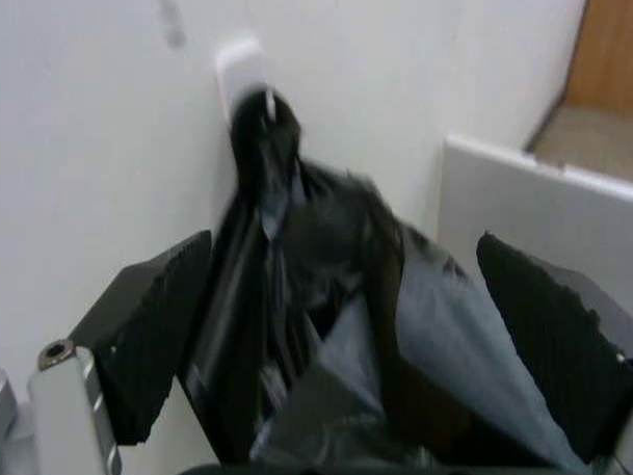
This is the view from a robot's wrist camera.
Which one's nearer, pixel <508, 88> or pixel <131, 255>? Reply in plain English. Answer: Pixel <131, 255>, by the look of it.
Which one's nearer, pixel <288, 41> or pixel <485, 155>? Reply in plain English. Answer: Pixel <288, 41>, by the look of it.
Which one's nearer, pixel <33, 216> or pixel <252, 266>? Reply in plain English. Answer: Pixel <33, 216>, by the look of it.
